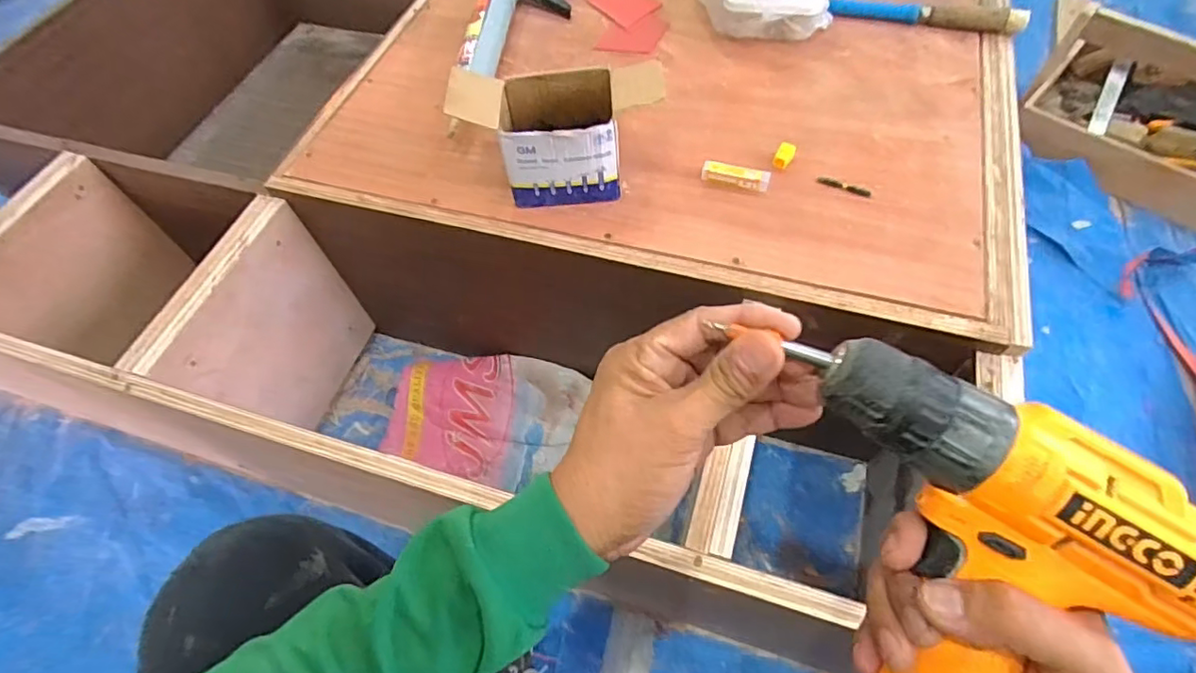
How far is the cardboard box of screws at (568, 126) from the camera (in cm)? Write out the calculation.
Endpoints: (444, 100), (665, 93)
Real size: about 24.5 cm
Size in pixels = sqrt((665 - 444)^2 + (100 - 93)^2) = 221 px
Focal length: about 580 px
Distance = focal length * real size / size in pixels = 580 * 24.5 / 221 = 64.3 cm
